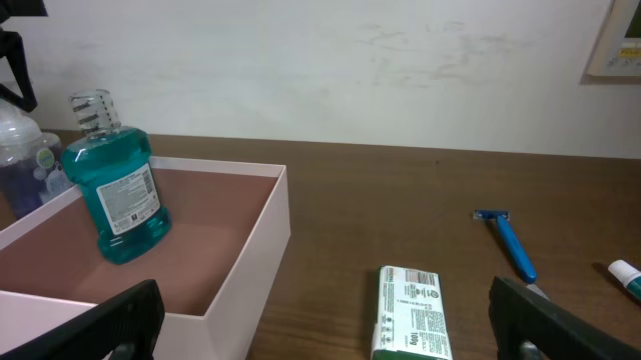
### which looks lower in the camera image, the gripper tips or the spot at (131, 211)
The gripper tips.

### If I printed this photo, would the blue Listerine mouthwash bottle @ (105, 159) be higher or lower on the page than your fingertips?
Higher.

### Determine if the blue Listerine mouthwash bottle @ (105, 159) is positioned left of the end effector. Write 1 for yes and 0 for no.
1

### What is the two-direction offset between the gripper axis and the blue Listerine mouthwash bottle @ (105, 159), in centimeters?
20.0 cm left; 3.8 cm down.

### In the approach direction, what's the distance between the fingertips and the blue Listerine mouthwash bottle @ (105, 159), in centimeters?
20.9 cm.

